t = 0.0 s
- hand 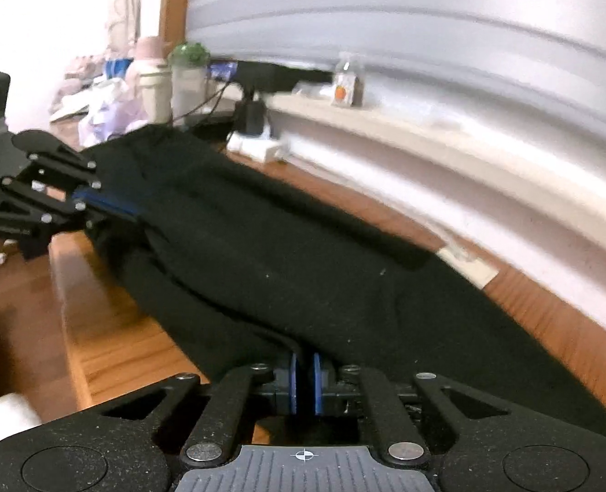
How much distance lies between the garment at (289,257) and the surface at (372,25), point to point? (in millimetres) 456 millimetres
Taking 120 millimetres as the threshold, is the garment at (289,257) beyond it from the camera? Yes
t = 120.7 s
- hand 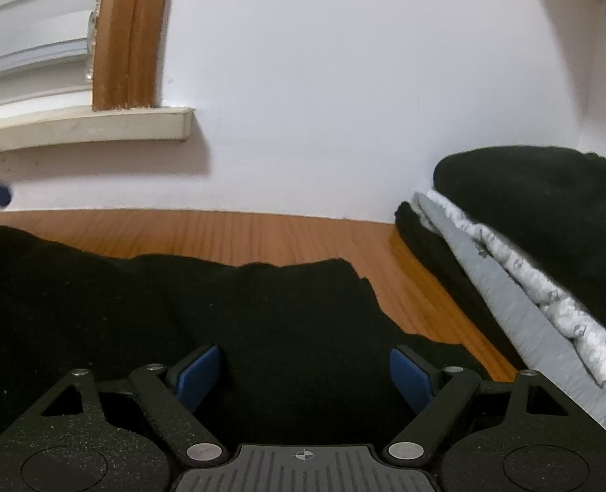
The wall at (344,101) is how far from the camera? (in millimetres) 347 millimetres
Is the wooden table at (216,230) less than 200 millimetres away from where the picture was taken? No
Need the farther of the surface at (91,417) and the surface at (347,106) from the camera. The surface at (347,106)
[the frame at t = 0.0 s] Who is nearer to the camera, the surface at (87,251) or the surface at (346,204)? The surface at (87,251)
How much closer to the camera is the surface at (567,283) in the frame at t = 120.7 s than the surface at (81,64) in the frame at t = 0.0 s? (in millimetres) 1096 millimetres
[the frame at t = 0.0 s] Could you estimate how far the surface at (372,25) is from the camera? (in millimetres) 483 millimetres
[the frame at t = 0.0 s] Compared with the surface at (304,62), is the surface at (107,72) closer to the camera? No
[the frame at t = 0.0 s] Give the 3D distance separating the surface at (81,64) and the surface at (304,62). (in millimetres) 1417 millimetres
